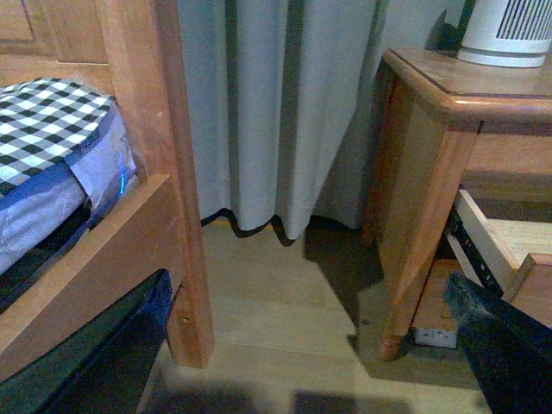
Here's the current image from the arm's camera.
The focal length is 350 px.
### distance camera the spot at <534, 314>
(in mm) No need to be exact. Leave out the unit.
308

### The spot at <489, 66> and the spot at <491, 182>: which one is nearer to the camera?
spot at <491, 182>

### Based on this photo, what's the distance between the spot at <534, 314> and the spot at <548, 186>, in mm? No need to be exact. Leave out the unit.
221

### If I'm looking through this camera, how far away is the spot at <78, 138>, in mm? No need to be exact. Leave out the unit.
296

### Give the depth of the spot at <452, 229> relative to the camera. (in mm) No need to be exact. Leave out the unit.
447

